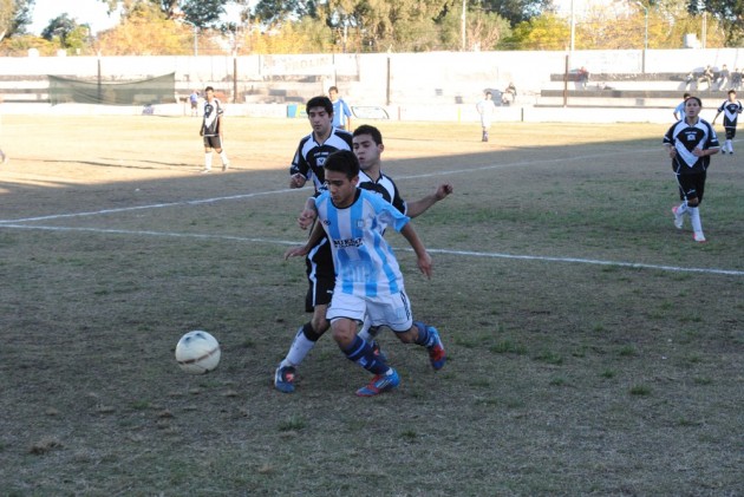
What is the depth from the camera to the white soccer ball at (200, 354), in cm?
623.8
